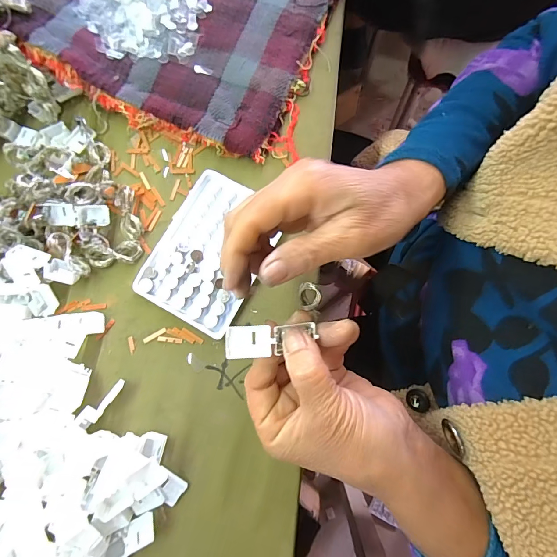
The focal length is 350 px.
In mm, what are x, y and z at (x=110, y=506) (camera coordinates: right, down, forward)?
(-121, 164, 250)

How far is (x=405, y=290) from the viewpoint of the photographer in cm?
38.3

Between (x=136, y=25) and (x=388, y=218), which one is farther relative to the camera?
(x=136, y=25)

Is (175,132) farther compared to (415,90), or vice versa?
(415,90)

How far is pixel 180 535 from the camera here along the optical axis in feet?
0.854

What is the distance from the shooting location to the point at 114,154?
341 millimetres

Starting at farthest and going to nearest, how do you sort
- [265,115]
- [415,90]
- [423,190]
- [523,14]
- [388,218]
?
[415,90]
[523,14]
[265,115]
[423,190]
[388,218]

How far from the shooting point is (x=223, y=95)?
331mm

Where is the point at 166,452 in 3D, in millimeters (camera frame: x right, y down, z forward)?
(-89, 138, 275)

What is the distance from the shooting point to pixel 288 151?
32.8cm

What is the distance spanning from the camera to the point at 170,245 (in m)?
0.313

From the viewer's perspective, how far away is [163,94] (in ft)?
1.103

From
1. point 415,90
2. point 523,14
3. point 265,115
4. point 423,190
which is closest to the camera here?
point 423,190

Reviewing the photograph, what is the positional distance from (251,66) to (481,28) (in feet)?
1.728

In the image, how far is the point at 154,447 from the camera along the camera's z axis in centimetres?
27.1

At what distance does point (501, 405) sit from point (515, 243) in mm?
99

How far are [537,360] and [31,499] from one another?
0.367 meters

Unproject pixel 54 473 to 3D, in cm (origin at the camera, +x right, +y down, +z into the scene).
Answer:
(-17.0, 14.8, 26.3)

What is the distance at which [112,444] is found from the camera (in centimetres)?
27.5

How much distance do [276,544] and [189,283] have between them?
0.212m

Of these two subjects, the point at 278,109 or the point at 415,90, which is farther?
the point at 415,90

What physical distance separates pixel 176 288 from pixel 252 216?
0.140 meters

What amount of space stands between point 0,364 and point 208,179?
9.18 inches
